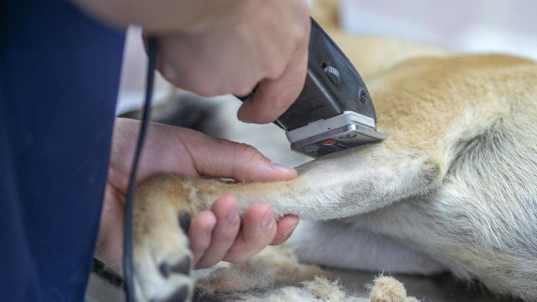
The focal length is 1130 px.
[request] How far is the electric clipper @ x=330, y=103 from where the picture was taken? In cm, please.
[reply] Roughly 62.4 centimetres from the viewpoint.
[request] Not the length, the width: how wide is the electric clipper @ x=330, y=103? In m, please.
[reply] I'd estimate 0.056 metres.
